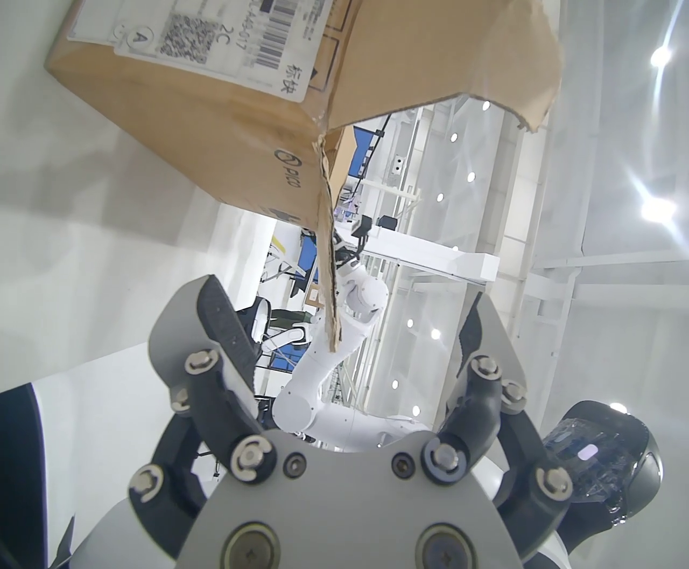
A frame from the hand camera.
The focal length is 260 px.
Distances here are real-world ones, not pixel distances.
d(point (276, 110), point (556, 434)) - 662mm
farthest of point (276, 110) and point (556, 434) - point (556, 434)
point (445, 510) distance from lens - 50mm
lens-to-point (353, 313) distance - 601mm
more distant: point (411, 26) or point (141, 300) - point (141, 300)
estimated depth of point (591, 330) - 3720mm
